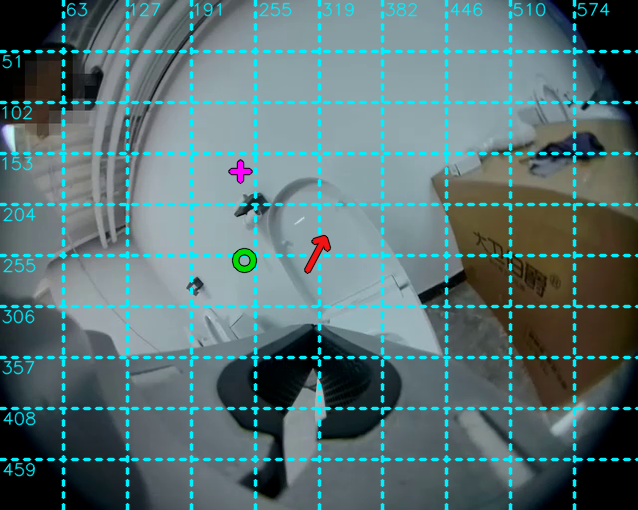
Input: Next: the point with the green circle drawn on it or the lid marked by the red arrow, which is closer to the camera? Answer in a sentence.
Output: The lid marked by the red arrow is in front.
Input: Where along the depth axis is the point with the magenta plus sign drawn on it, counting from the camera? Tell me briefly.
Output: About 28.6in.
